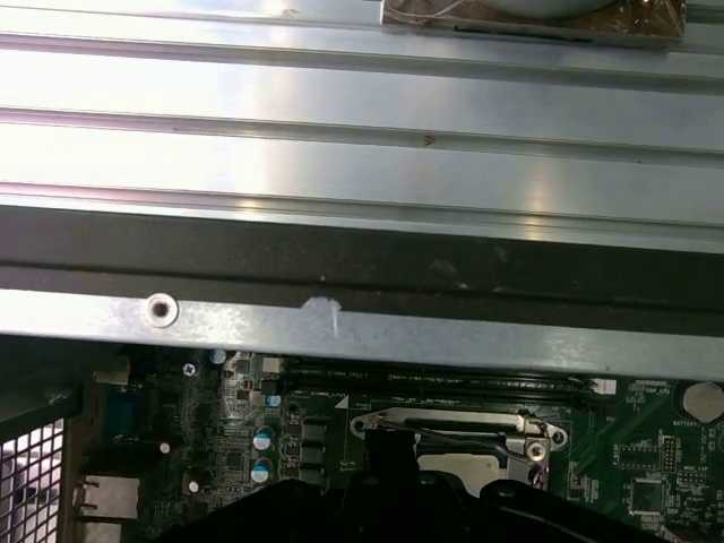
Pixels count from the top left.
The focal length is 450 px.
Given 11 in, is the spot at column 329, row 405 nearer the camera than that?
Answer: Yes.
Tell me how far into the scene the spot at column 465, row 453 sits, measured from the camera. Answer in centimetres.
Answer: It's roughly 21 cm from the lens.
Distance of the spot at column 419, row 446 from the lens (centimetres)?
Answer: Estimated at 20 cm.
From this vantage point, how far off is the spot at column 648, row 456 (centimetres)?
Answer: 21 cm, roughly.
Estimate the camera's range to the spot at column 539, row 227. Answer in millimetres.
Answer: Estimated at 244 mm.
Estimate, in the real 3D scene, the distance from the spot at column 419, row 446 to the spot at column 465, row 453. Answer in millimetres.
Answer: Around 22 mm.
